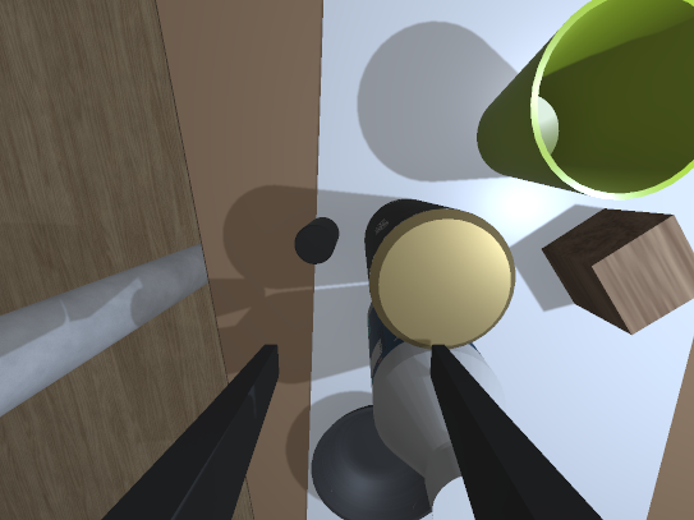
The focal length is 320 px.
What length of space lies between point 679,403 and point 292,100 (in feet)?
1.40

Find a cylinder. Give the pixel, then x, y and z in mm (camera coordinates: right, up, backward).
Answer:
(317, 240), at (-18, 13, -208)

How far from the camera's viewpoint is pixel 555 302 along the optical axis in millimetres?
266

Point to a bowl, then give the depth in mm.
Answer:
[366,475], 304 mm

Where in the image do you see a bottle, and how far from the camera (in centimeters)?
(423, 423), 13.7 centimeters

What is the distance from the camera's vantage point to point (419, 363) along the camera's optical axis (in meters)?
0.15

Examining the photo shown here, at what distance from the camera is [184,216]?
1.05m

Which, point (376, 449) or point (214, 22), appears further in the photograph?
point (376, 449)

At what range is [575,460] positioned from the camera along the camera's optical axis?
0.984ft

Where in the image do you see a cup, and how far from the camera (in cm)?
[616, 97], 18.1 cm

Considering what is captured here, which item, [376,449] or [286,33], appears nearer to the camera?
[286,33]

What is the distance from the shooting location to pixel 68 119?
99.7cm

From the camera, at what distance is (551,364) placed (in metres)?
0.28

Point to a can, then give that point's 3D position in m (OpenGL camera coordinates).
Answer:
[437,272], at (0.040, -0.005, -0.138)

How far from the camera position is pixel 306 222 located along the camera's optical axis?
0.853ft

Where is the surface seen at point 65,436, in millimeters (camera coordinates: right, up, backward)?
(-1025, -640, -1258)

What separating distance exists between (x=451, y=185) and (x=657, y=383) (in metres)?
0.26

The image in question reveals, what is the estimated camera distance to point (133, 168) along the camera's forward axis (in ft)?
3.36

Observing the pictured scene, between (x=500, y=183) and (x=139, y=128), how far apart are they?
1.12 m

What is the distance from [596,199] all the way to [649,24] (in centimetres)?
13.4

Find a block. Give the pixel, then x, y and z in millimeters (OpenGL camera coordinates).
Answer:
(628, 267), at (181, -4, -199)

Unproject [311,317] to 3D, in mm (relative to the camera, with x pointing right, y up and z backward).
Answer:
(-30, -48, -279)
